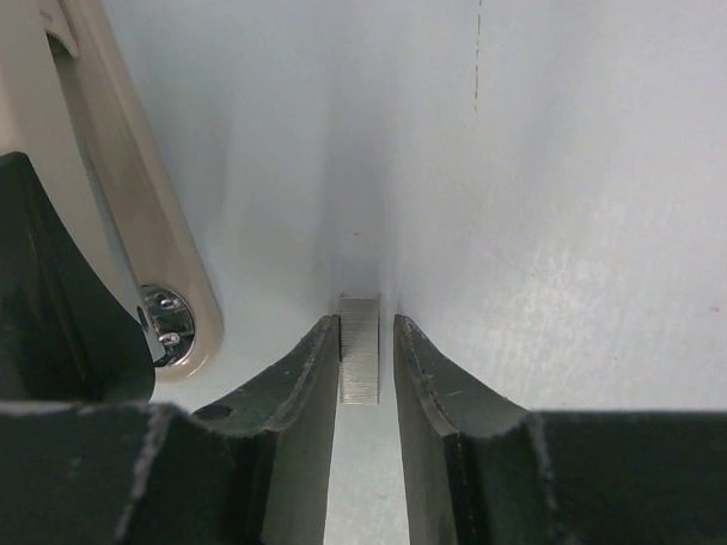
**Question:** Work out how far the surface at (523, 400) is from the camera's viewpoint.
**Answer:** 145 mm

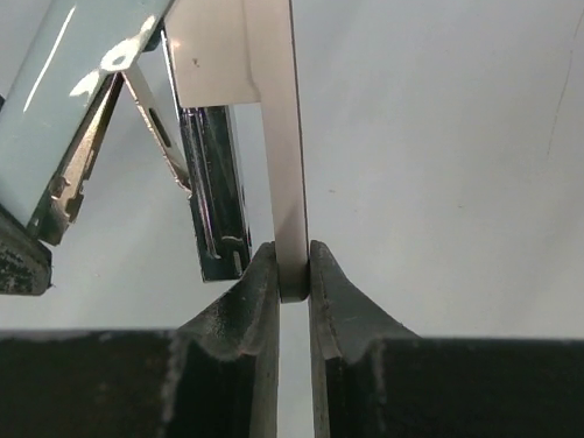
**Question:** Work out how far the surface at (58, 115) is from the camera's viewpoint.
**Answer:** 105 mm

